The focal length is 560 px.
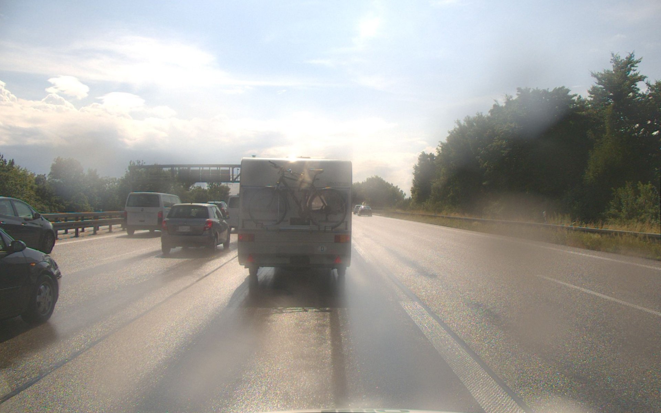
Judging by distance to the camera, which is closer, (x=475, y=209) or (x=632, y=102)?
(x=632, y=102)

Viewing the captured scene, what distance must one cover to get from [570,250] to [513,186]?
24.4m

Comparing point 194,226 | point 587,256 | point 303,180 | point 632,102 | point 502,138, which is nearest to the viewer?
point 303,180

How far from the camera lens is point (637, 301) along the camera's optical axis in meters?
9.10

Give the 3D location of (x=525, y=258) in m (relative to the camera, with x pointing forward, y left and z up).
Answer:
(16.38, -5.60, -1.57)

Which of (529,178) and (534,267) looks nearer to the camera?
(534,267)

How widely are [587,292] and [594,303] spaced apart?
3.77 ft

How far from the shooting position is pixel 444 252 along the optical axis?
18319 millimetres

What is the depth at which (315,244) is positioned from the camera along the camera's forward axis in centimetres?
1024

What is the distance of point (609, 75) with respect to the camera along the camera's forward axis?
32.0m

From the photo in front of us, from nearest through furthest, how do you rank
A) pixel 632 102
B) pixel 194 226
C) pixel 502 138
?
1. pixel 194 226
2. pixel 632 102
3. pixel 502 138

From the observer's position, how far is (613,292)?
10.0 metres

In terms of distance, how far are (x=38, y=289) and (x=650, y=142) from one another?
31.4m

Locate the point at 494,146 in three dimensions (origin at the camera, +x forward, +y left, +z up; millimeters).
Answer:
(40071, -11417, 3894)

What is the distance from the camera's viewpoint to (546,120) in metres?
34.8

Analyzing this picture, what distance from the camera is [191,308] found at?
26.2 feet

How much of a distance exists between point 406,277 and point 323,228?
2.59 m

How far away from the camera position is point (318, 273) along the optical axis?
10.3m

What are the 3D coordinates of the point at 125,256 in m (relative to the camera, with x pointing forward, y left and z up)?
(15.68, 5.95, -1.45)

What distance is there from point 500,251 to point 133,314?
1457cm

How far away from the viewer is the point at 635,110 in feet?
106

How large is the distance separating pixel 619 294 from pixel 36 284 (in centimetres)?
916

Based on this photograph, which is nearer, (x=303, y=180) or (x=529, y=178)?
(x=303, y=180)
